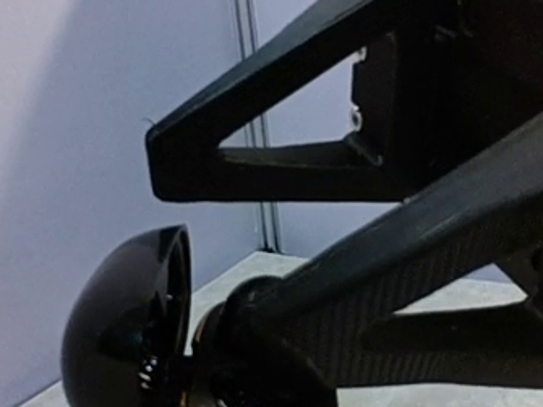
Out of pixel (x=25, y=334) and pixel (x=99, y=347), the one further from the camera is pixel (x=25, y=334).
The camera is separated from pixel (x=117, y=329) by 84 mm.
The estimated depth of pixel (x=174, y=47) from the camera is 809 mm.
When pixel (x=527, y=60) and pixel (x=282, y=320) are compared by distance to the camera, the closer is pixel (x=282, y=320).
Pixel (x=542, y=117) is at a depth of 73 mm.
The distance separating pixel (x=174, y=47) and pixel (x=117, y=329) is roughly 779 mm.
